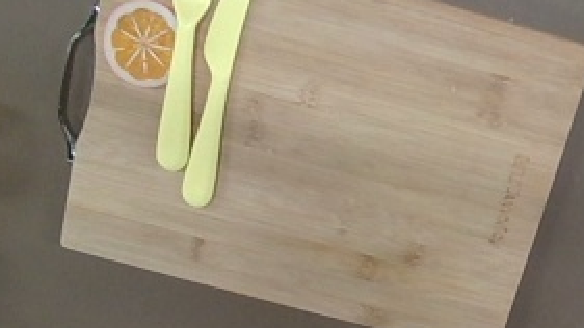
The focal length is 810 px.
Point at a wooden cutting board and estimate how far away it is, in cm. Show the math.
Pixel: (395, 131)
Opposite edges: (94, 82), (546, 202)
Span in pixels = √((546 − 94)² + (202 − 82)²) = 468 px
True span ≈ 32.5 cm
Distance = focal length × true span / span in pixels = 810 × 32.5 / 468 = 56.2 cm
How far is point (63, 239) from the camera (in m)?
0.58
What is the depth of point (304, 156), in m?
0.56
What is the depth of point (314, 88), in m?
0.55
